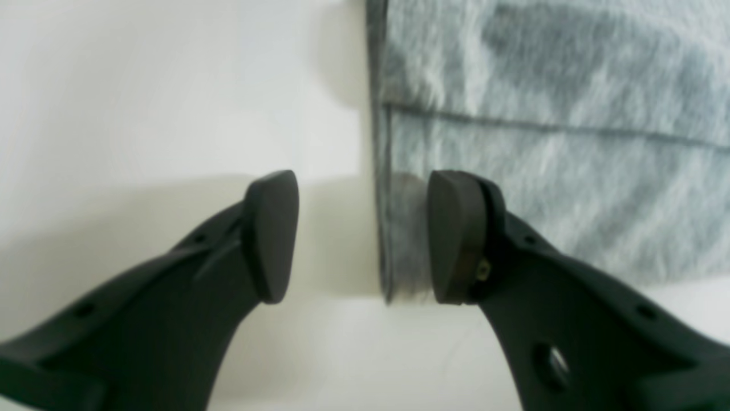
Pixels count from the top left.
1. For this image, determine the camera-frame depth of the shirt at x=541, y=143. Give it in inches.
4.9 in.
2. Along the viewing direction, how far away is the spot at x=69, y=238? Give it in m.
0.123 m.
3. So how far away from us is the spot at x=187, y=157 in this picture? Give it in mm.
123 mm.
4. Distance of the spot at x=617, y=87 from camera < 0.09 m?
No.
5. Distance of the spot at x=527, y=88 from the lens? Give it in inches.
4.9 in.
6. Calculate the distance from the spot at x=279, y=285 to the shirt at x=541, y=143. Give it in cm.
11.4 cm.
